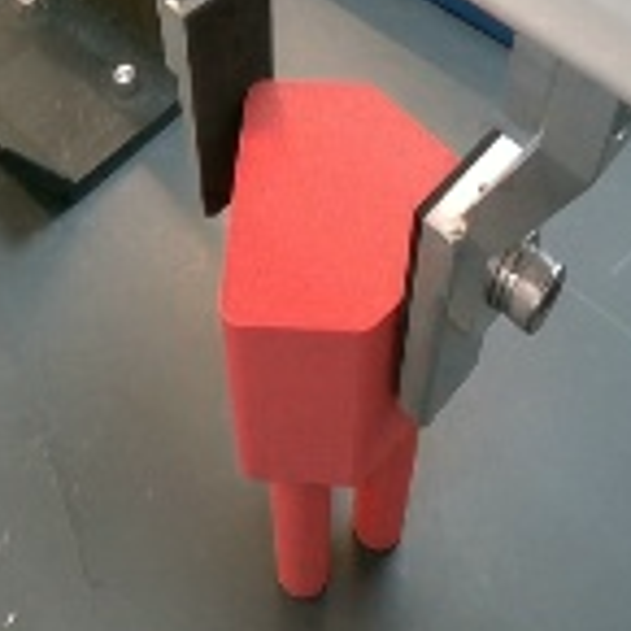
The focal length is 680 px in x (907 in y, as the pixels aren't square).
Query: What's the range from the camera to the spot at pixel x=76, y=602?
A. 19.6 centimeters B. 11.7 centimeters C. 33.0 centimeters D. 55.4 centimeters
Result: A.
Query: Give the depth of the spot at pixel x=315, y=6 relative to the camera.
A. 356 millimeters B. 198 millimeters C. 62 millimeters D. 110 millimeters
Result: A.
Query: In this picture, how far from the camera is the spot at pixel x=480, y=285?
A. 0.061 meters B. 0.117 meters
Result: B.
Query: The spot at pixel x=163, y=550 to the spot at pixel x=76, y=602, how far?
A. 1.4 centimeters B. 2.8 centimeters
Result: B.
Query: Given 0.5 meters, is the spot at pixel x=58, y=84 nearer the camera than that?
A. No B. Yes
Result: B.
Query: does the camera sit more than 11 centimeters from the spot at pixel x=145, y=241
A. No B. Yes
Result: B.
